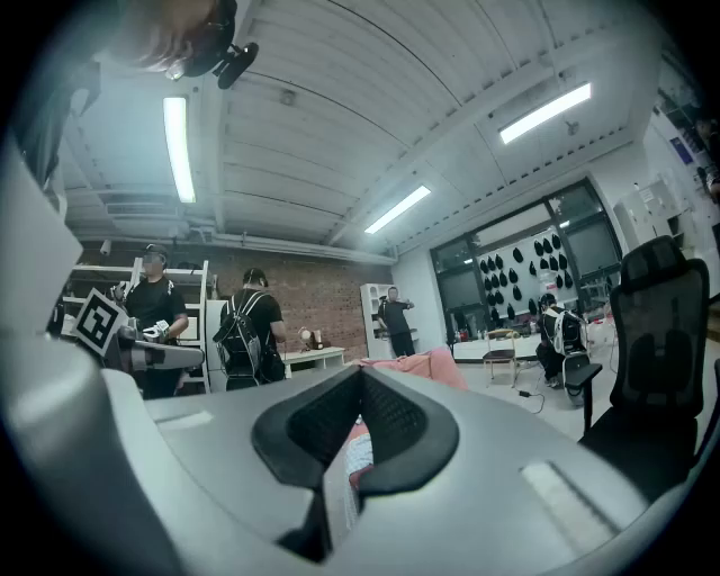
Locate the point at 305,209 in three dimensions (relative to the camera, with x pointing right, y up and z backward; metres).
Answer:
(-0.936, 1.143, -2.460)

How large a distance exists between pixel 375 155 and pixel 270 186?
139.2 centimetres

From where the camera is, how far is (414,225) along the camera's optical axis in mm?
3383

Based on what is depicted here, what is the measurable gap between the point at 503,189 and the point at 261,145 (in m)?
3.650

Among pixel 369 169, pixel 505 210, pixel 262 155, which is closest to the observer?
pixel 262 155

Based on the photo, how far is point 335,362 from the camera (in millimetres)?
2601

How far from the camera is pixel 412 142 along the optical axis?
155.6cm

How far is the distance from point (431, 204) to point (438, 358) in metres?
2.654

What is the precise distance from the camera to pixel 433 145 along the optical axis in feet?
4.657

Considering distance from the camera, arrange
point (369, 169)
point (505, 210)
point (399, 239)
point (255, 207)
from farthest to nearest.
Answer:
1. point (399, 239)
2. point (505, 210)
3. point (255, 207)
4. point (369, 169)

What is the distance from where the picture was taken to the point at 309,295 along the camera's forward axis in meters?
3.083

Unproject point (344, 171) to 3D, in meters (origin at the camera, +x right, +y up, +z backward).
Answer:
(-0.254, 1.399, -1.904)

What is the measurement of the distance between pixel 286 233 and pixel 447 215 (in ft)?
10.503

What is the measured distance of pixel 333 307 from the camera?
3.294 m

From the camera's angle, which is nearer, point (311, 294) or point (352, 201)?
point (352, 201)

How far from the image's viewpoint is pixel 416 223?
10.895 ft

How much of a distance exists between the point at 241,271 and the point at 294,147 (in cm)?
208.5

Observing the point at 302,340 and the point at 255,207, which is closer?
the point at 255,207

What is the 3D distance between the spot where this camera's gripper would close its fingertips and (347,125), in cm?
201.6

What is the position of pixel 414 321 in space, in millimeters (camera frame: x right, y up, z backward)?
(1165, -913, -3827)

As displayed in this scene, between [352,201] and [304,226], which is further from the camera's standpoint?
[304,226]

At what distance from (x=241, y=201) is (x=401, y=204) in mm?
2272

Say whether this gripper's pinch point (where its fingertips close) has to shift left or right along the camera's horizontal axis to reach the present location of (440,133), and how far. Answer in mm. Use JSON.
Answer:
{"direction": "right", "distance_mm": 785}

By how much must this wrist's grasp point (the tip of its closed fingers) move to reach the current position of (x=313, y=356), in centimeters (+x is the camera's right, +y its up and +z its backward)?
(-75.4, -103.5, -221.2)

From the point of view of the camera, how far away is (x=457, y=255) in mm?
3400

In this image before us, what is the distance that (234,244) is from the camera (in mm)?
2275

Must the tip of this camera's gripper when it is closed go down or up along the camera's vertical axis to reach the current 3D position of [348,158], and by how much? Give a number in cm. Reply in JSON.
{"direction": "up", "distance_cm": 150.7}
